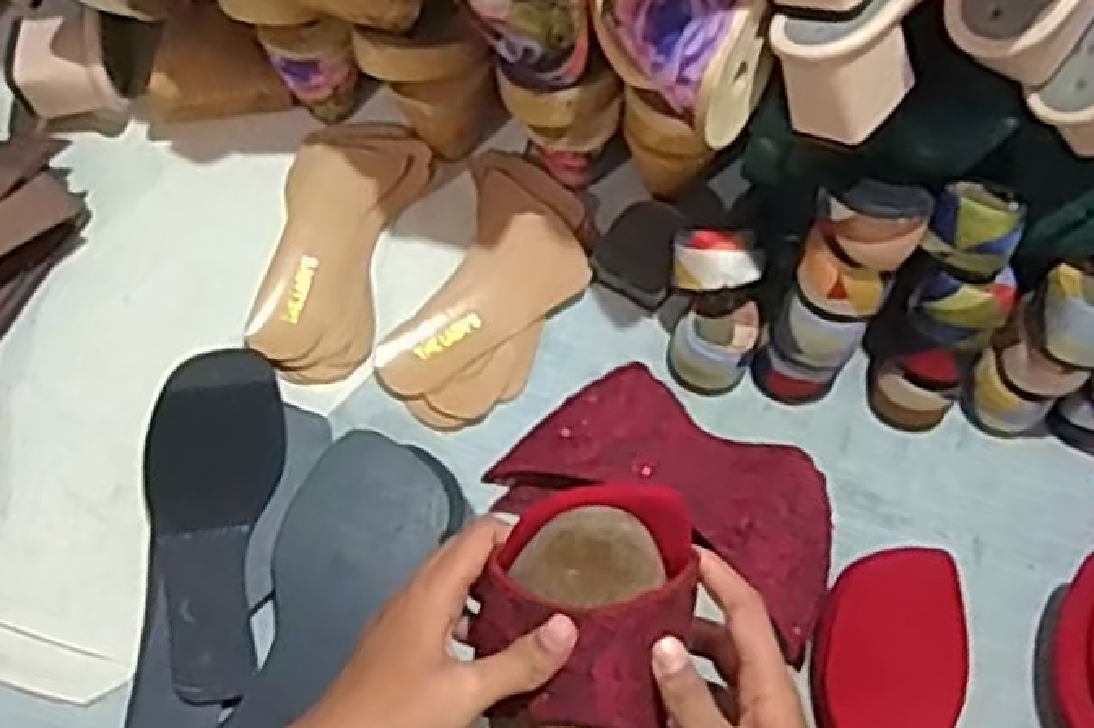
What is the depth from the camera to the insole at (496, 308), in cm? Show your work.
Edges: (557, 179), (426, 425)
True size across the line of sight ≈ 18.1 cm
Size in the image = √((557 − 426)² + (425 − 179)²) = 279 px
Focal length ≈ 1140 px
Depth = focal length × true size / size in the image = 1140 × 18.1 / 279 = 74.0 cm
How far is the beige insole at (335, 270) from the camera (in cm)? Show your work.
Edges: (379, 123), (287, 381)
True size across the line of sight ≈ 17.7 cm
Size in the image = √((379 − 287)² + (381 − 123)²) = 274 px
Depth = focal length × true size / size in the image = 1140 × 17.7 / 274 = 73.6 cm
